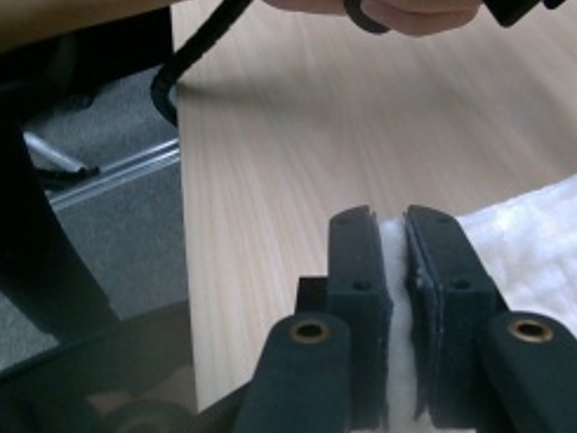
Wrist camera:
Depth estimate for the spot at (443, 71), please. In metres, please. roughly 0.243 metres
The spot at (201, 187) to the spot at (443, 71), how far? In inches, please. roughly 5.1 inches
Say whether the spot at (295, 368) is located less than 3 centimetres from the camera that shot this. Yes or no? no
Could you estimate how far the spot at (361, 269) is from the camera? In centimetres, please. roughly 8.3 centimetres
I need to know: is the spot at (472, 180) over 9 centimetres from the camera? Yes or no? yes
